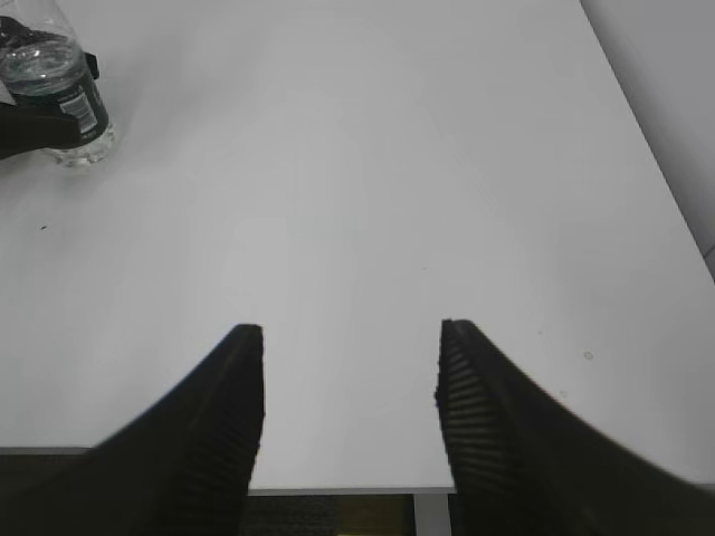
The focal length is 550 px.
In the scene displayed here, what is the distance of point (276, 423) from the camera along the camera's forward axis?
1.171 ft

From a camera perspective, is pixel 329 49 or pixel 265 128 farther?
pixel 329 49

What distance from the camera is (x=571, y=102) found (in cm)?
58.6

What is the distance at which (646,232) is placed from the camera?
483 mm

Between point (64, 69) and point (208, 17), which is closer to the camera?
point (64, 69)

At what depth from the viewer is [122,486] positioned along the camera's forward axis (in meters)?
0.064

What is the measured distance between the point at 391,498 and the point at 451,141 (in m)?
0.324

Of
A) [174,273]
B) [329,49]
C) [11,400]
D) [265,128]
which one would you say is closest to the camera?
[11,400]

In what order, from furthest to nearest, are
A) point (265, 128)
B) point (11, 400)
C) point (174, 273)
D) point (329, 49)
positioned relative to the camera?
point (329, 49) → point (265, 128) → point (174, 273) → point (11, 400)

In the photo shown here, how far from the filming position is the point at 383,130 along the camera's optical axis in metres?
0.535

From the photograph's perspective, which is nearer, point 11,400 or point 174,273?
point 11,400

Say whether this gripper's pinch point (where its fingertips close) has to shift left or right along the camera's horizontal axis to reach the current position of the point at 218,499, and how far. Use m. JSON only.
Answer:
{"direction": "left", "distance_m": 0.020}

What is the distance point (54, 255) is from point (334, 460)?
259 millimetres

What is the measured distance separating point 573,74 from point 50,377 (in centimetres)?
58.2

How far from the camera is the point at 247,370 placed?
10.0cm

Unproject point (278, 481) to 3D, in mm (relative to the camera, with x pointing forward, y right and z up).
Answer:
(337, -50, -143)

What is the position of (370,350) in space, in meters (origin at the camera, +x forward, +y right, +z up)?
(0.394, 0.007, -0.074)

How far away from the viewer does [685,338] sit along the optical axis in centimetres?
42.0

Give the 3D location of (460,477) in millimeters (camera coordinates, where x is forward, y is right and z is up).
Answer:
(104, 19, -43)

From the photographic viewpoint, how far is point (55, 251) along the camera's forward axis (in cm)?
41.8

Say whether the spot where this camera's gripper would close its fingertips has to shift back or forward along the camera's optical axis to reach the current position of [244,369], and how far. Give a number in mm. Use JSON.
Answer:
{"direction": "back", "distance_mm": 23}

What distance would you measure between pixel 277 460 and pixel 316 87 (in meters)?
0.371

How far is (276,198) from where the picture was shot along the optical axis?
47.1 cm

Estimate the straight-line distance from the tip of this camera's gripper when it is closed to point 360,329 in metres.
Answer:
0.284

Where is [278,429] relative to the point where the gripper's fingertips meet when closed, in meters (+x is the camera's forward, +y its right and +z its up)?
(0.234, -0.052, -0.092)

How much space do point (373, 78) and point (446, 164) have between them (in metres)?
0.139

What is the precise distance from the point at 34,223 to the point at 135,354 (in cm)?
14.6
